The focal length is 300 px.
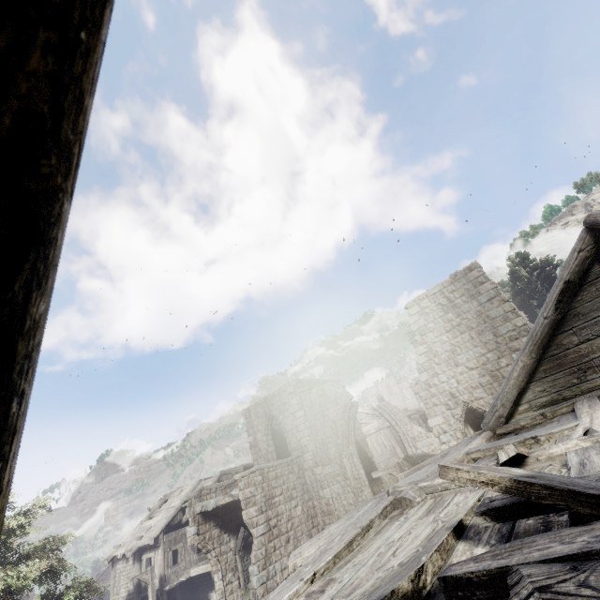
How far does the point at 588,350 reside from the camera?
6.52 m

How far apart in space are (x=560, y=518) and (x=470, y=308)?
47.0 ft

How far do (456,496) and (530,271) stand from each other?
197 ft

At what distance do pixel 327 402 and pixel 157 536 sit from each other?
16.4 m

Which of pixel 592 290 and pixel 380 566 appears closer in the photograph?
pixel 380 566

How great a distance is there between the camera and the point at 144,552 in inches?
878

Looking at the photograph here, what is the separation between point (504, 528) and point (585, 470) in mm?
737

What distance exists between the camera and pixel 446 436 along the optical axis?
47.1 ft

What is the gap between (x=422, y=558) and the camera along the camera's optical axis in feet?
6.76

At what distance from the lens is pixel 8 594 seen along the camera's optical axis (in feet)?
40.6

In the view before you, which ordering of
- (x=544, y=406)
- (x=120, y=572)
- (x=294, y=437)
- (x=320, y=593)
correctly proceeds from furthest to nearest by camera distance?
(x=120, y=572) > (x=294, y=437) > (x=544, y=406) > (x=320, y=593)

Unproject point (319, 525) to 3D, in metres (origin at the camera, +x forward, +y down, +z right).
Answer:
(17.14, 12.88, 1.10)

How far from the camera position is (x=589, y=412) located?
4918mm

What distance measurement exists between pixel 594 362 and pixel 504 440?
3.09 meters

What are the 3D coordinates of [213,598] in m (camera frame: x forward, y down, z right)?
(23.31, 23.20, -6.74)

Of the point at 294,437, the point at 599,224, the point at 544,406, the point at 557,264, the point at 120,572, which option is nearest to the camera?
the point at 599,224

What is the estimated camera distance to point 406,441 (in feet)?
50.6

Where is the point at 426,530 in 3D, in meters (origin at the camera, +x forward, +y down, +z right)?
(2.71, 2.08, 1.14)

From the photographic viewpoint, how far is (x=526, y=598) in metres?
1.10

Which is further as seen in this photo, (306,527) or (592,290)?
(306,527)

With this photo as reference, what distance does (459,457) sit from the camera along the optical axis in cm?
529

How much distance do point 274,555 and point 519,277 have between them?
2092 inches
